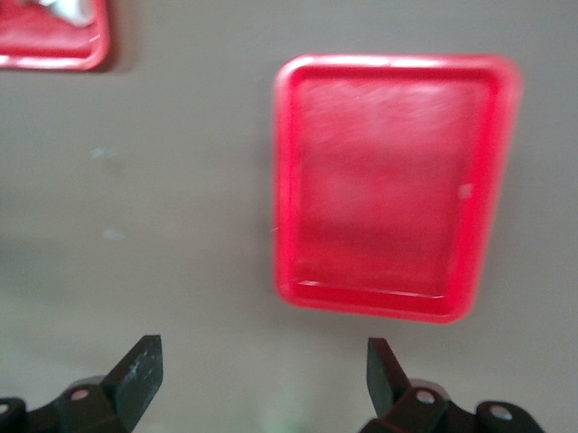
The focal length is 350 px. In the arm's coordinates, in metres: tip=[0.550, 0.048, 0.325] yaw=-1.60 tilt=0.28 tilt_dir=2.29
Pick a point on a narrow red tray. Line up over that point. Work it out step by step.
Narrow red tray: at (392, 146)
Where the gripper would land: (331, 189)
Error right in the image ≈ 0.075 m
Error up in the image ≈ 0.059 m
Image right, in the arm's axes = (cos(yaw), sin(yaw)) = (cos(-1.60), sin(-1.60)) = (-0.029, -1.000)
Image up, in the arm's axes = (-sin(yaw), cos(yaw)) = (1.000, -0.029)
Move = error right × image right + error up × image up = 0.075 × (-0.029, -1.000) + 0.059 × (1.000, -0.029) = (0.057, -0.077) m
New position = tip + move = (0.550, 0.048) + (0.057, -0.077) = (0.607, -0.029) m
Length of the move = √(0.057² + (-0.077)²) = 0.096 m
Lined up before the move (within 0.02 m)? 0.096 ≥ 0.02, so no
